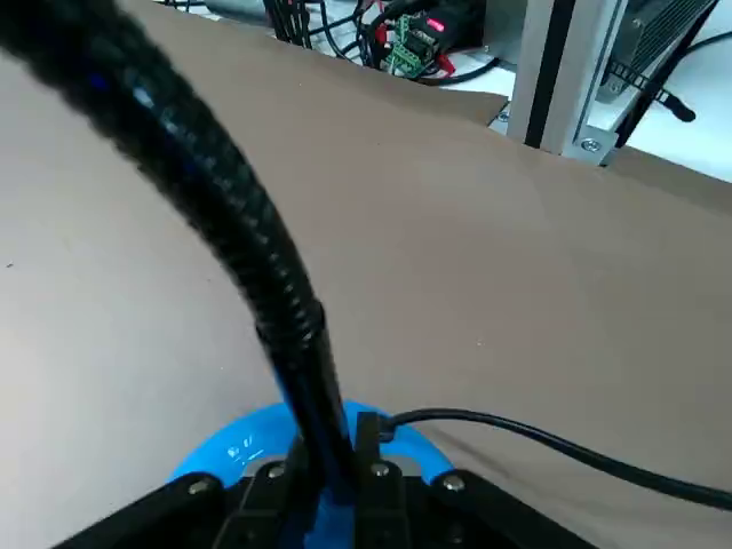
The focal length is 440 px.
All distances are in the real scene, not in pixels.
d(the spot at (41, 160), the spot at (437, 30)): 0.33 m.
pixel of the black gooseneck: (229, 229)
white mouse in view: N.
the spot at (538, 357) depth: 0.21 m.
